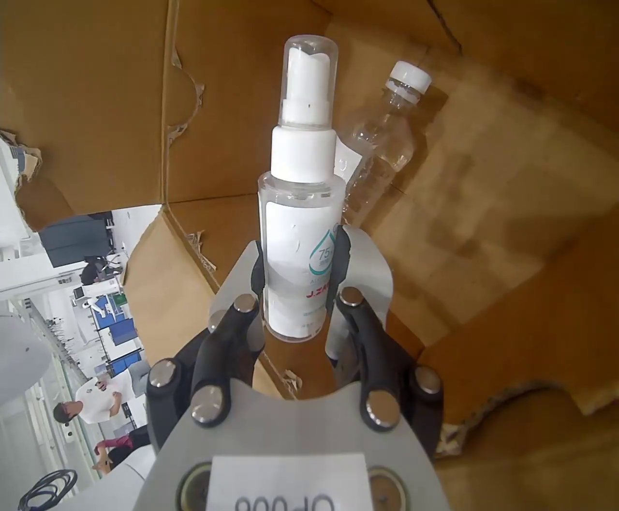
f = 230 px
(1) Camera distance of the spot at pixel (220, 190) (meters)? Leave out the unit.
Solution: 0.283
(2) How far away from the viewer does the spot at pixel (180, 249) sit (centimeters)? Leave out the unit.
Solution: 23.1
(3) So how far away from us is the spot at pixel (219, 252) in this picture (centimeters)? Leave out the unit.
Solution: 23.8
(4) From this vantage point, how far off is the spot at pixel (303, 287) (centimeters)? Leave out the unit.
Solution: 11.9
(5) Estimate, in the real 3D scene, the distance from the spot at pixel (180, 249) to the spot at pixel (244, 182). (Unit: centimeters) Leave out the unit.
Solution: 11.8
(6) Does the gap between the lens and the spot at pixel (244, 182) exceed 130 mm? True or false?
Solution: True
